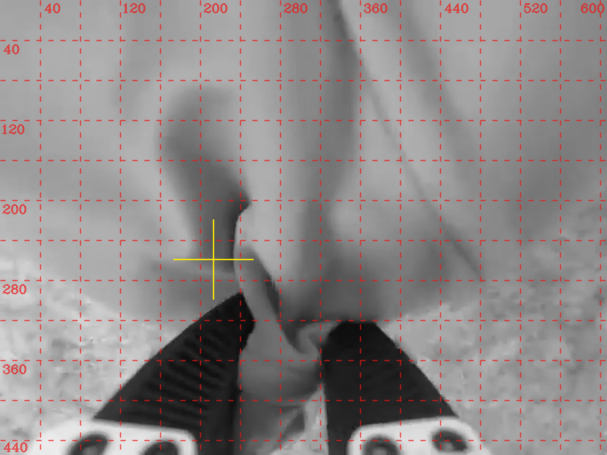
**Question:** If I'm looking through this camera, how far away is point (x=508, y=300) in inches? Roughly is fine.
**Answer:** Approximately 5 inches.

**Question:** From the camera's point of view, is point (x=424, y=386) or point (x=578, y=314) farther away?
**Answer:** Point (x=578, y=314).

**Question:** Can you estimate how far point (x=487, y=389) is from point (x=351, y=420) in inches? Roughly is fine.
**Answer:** Approximately 3 inches.

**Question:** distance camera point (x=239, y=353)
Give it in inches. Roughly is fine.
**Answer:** Approximately 4 inches.

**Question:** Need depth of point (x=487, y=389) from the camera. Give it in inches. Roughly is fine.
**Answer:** Approximately 6 inches.

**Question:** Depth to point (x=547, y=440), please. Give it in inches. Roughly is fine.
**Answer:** Approximately 6 inches.

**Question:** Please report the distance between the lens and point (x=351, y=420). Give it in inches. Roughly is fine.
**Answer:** Approximately 3 inches.

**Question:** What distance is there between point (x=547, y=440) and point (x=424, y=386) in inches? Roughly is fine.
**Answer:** Approximately 4 inches.

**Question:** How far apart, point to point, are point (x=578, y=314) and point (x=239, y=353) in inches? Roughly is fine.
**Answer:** Approximately 4 inches.

